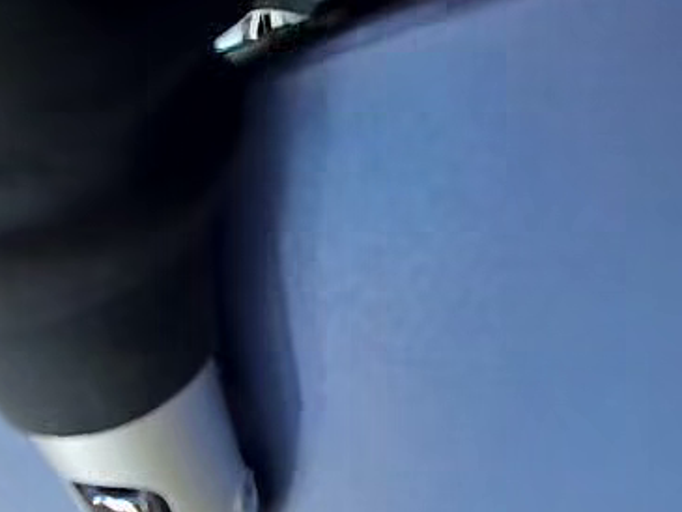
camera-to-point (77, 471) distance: 7.3 centimetres.
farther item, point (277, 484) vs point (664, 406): Point (277, 484).
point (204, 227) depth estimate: 7.0 centimetres.
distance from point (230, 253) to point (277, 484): 4.2 centimetres.
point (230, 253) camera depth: 7.7 centimetres.
